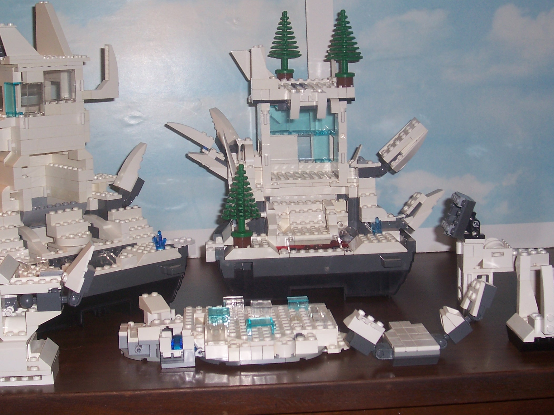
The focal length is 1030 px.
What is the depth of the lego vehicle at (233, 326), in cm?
77.2
